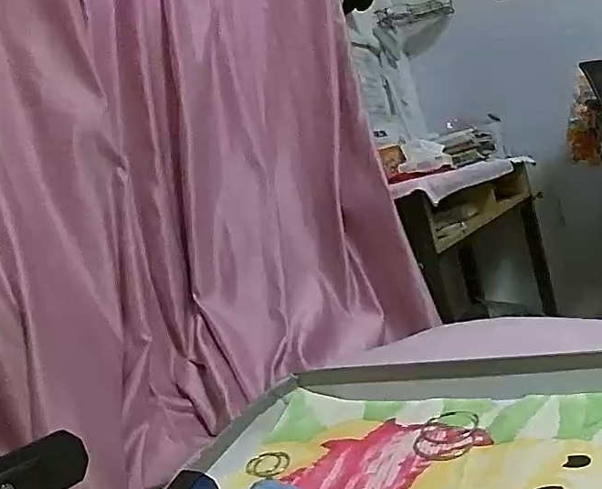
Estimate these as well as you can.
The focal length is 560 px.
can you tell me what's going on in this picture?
it's an indoor view of a pink satiny curtain beside a messy desk, with part of a tray showing red, yellow and green paint in the foreground.
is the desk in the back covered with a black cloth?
no, the cloth on it is pale pink
Of the desk at (475, 210) and the spot at (84, 26), which has the smaller depth?
the spot at (84, 26)
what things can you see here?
a shiny draped curtain, a cluttered desk with dark legs, a pale wall, and a shallow box with a colorful painted surface and some thin rings in it.
